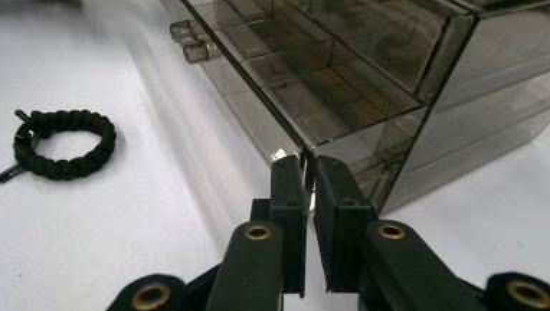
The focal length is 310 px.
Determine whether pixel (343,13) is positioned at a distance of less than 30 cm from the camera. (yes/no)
yes

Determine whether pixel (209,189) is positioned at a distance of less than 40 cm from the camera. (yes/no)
yes

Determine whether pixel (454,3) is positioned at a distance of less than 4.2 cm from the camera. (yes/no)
no

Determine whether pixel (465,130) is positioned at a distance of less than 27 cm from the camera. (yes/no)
yes

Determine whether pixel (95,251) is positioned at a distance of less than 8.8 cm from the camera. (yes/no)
no

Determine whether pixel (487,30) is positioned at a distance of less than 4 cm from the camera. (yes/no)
no

